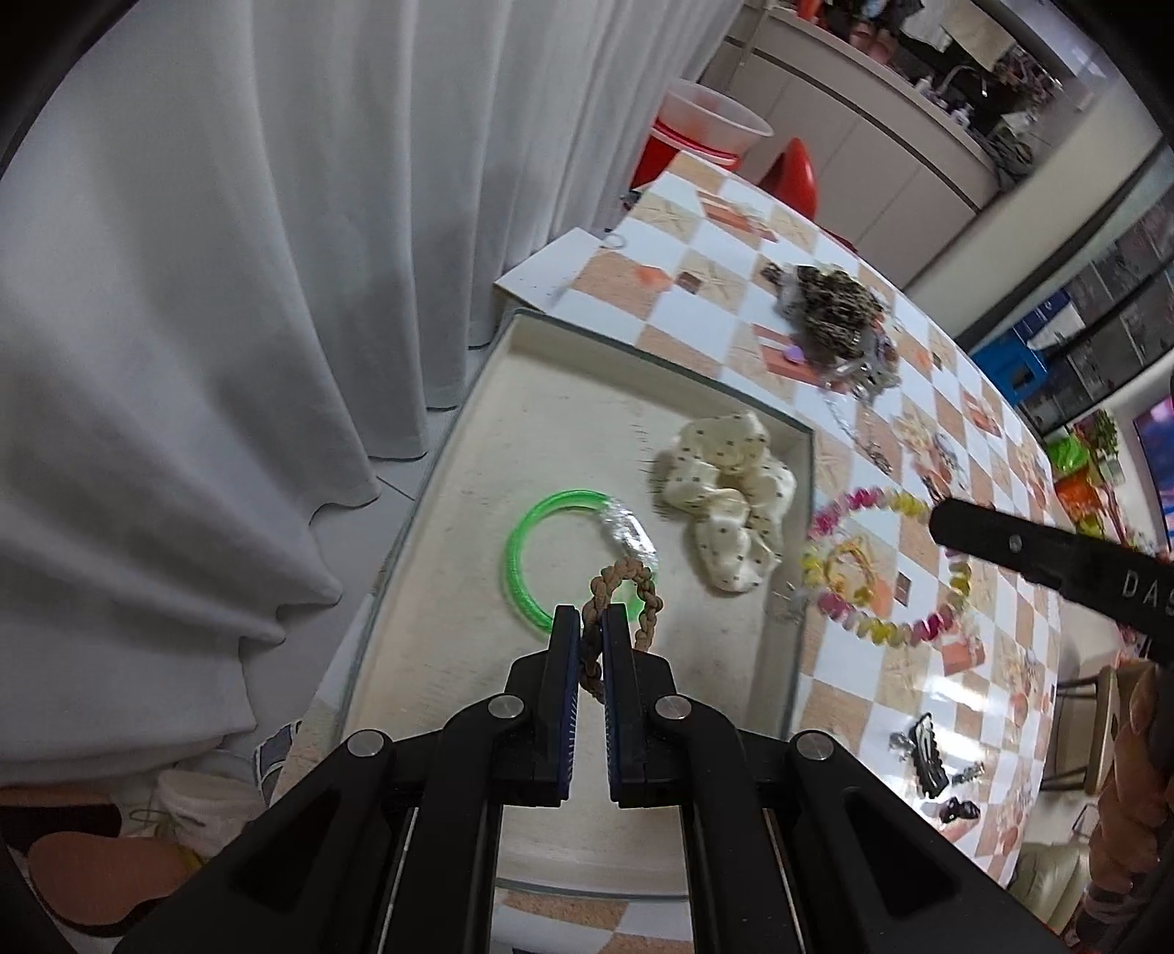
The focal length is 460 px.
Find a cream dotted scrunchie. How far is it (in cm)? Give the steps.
Pixel: (727, 478)
Edges: (690, 422), (774, 565)
Apparent size = sqrt((774 - 690)**2 + (565 - 422)**2) = 166 px
Real size ~ 9.7 cm
Depth = focal length * real size / apparent size = 460 * 9.7 / 166 = 26.9 cm
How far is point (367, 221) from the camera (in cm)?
34.5
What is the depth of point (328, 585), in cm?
64.5
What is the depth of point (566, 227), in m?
0.890
